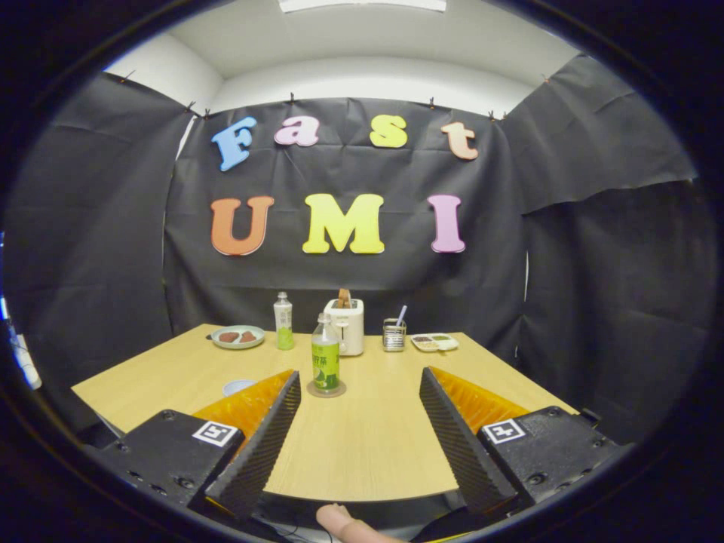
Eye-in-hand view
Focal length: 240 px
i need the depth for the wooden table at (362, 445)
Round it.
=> 0.30 m
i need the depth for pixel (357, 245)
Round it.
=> 1.02 m
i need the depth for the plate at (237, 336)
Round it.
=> 0.77 m
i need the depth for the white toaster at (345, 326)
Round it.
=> 0.70 m
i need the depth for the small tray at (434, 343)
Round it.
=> 0.77 m
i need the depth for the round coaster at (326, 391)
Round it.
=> 0.48 m
